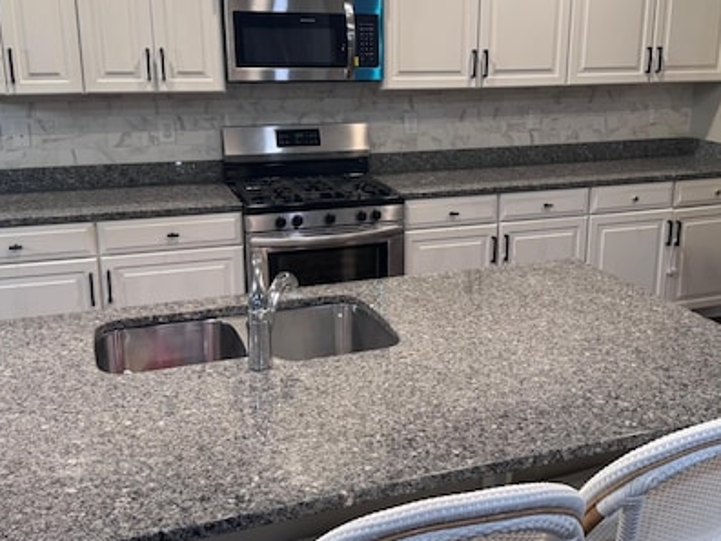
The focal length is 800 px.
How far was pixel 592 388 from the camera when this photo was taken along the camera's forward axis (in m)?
1.61

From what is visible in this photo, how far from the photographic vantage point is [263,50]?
3554mm

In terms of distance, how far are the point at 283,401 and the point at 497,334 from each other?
593 millimetres

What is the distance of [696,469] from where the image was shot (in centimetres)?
129

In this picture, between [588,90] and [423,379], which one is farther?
[588,90]

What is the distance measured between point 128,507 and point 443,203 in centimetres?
270

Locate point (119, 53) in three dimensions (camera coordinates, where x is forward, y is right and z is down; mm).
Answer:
(3434, -1011, -913)

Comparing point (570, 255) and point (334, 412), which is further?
point (570, 255)

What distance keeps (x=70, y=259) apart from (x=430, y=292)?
176 cm

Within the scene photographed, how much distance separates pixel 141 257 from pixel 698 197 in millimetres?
2871

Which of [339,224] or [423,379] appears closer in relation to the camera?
[423,379]

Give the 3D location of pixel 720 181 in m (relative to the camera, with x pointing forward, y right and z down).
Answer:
(4.23, 1.95, -0.48)

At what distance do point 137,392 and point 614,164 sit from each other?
3480mm

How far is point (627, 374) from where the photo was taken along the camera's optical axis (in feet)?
5.50

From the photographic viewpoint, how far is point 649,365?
1.72 meters

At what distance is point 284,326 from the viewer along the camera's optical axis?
2175 mm

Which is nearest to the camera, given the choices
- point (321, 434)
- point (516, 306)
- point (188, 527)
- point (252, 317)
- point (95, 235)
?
point (188, 527)

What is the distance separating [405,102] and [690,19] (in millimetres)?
1626

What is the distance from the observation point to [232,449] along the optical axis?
4.62 ft

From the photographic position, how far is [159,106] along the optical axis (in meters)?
3.82

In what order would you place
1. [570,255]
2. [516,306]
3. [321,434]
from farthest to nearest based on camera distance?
[570,255] > [516,306] > [321,434]

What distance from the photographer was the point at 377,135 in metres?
4.17

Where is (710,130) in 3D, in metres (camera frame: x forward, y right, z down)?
(4.57, 2.06, -0.82)
